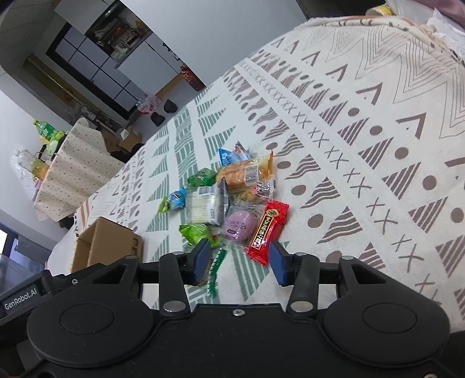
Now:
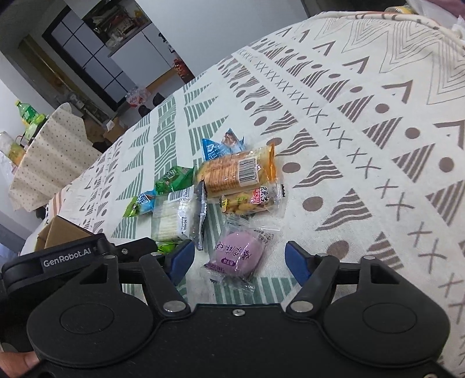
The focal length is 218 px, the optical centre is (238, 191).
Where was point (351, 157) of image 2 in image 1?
[327, 153]
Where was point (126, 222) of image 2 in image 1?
[158, 217]
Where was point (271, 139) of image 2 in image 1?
[269, 144]
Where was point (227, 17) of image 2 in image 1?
[227, 22]
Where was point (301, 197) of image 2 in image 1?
[291, 186]
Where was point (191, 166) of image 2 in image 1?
[210, 168]
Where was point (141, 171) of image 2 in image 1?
[167, 175]
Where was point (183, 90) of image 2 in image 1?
[195, 102]
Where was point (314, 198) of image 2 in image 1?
[300, 186]
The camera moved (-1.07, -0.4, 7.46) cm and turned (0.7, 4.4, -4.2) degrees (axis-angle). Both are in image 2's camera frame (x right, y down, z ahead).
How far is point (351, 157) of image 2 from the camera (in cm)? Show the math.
Match in image 1: (327, 153)
Lens distortion: too large to triangulate
Depth by eye ≈ 17.1 cm
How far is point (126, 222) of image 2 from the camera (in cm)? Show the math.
Match in image 1: (158, 217)
Lens distortion: too large to triangulate
Depth by eye ≈ 29.3 cm
